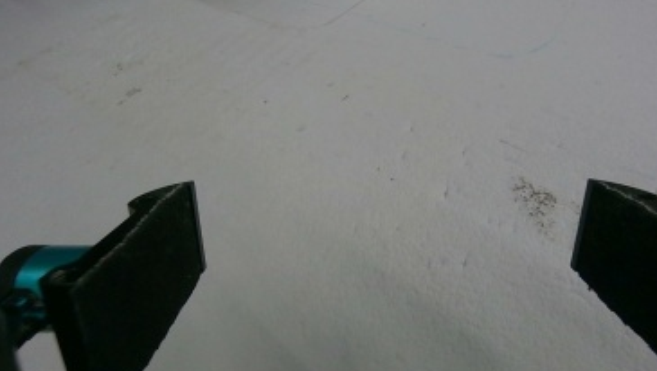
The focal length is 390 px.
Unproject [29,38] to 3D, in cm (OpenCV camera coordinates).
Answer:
(-21.6, -10.6, 28.9)

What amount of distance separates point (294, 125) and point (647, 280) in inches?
6.30

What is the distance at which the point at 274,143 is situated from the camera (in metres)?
0.20

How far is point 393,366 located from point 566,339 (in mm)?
58

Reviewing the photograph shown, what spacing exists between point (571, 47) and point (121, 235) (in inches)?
9.98

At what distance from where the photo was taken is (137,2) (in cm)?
31.1

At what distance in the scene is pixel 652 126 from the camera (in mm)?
179

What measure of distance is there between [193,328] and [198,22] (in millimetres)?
223

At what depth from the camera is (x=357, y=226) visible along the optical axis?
161 millimetres

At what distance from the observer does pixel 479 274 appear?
0.14 metres

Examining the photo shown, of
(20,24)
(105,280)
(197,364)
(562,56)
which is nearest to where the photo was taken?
(105,280)

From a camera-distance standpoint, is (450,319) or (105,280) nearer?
(105,280)

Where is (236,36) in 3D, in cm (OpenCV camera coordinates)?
(-6.1, -10.0, 26.4)

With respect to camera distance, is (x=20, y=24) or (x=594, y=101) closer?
(x=594, y=101)

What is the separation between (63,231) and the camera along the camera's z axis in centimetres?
17.4

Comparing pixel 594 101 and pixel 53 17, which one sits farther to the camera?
pixel 53 17

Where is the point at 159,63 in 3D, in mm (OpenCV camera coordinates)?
(-107, -77, 251)

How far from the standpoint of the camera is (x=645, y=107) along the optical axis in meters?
0.19

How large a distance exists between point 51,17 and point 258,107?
8.58 inches

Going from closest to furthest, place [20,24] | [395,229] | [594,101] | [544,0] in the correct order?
[395,229] → [594,101] → [544,0] → [20,24]

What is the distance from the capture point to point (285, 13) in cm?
27.8

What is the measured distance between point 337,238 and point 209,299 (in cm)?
5.3

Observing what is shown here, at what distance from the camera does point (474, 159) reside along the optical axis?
17.7 centimetres
